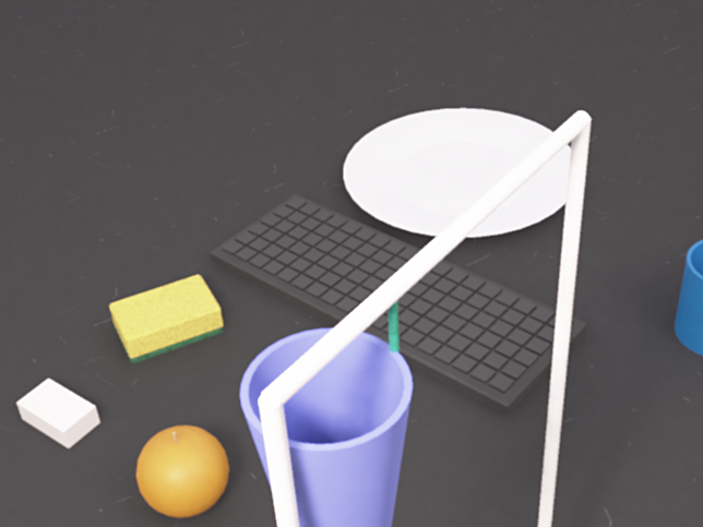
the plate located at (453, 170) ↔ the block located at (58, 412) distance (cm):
51.7
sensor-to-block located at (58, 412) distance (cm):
88.2
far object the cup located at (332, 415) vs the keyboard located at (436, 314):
keyboard
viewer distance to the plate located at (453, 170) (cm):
117.2
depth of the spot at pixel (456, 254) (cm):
105.9
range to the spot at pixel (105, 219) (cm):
114.1
